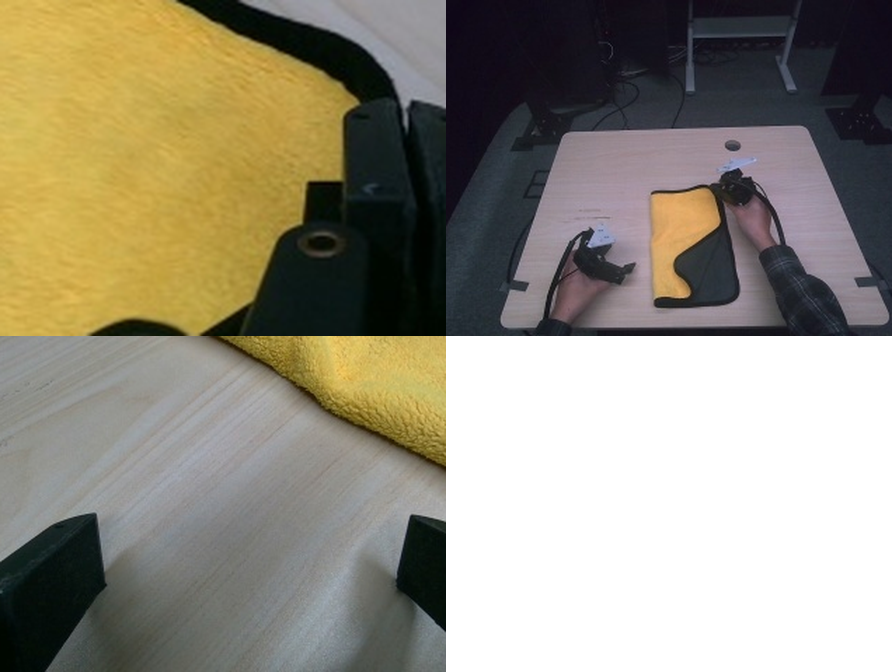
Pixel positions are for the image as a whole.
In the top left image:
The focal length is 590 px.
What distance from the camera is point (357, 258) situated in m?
0.07

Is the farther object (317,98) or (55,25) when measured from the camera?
(55,25)

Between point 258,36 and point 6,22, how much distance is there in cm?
7.4

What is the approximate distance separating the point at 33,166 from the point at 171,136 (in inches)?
1.37

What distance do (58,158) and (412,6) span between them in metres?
0.11

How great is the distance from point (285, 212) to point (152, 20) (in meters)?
0.08

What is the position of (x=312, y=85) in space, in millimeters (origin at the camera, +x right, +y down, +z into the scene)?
(24, -22, 158)

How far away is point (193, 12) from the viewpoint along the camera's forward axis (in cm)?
17.6

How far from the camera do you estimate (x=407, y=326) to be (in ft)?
0.26

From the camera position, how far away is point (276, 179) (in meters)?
0.14

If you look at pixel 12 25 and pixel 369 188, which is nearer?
pixel 369 188

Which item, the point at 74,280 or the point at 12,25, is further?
the point at 12,25

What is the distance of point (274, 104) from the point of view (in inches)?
6.19

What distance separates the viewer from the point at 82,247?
0.15m

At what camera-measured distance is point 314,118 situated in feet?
0.50

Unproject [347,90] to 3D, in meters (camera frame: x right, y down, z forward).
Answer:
(0.034, -0.021, 0.155)

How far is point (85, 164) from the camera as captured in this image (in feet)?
0.53
